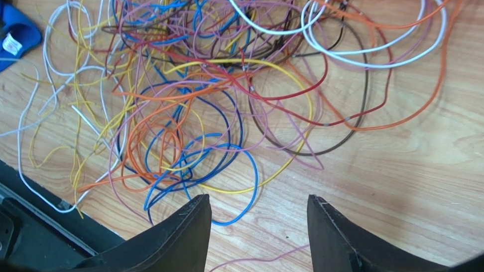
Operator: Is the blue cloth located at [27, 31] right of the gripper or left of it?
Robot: Left.
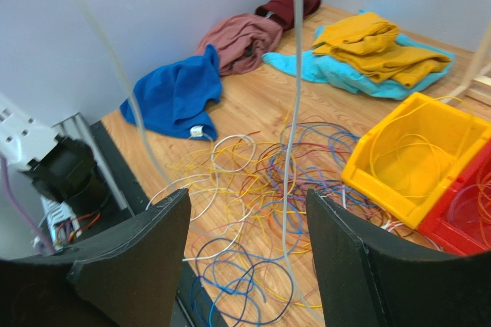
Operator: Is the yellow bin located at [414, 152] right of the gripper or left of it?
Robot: Right.
